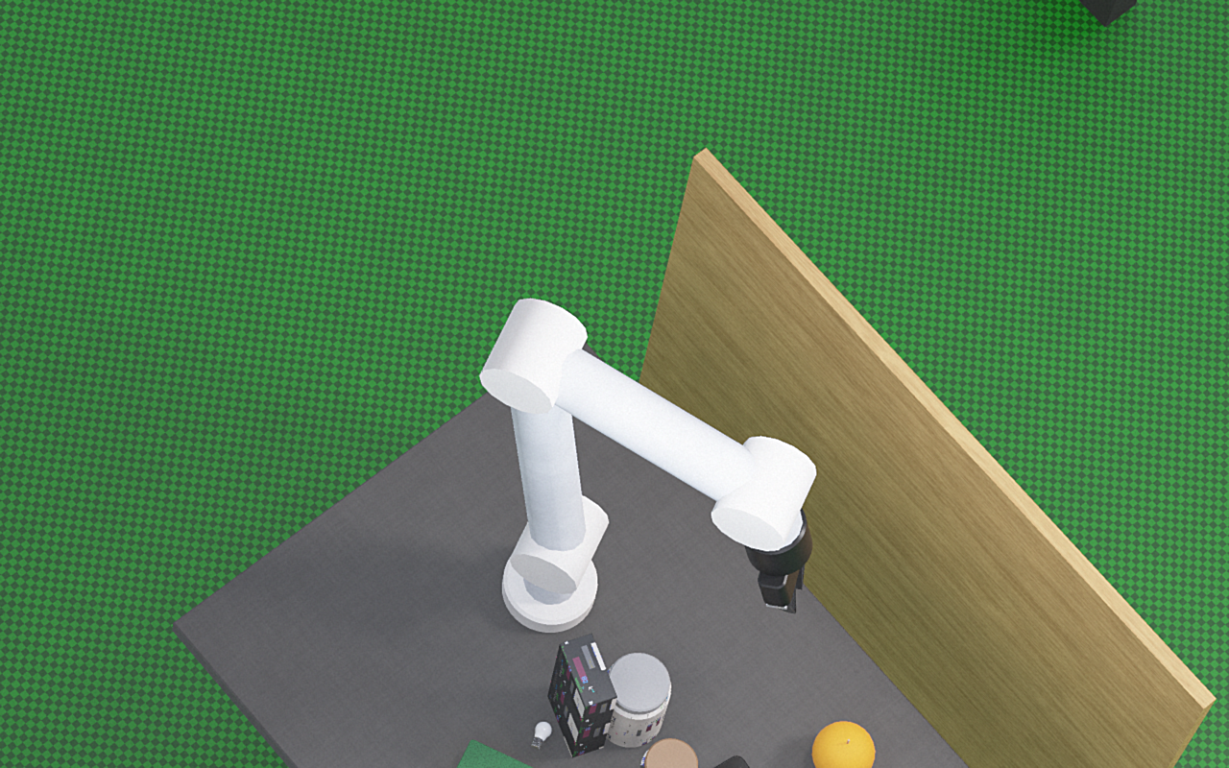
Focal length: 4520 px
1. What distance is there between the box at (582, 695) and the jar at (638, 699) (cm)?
9
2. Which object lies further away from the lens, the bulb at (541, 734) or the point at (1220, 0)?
point at (1220, 0)
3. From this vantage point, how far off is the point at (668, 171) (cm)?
666
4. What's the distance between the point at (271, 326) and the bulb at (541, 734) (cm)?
130
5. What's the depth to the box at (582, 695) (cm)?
523
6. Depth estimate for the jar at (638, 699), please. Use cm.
529
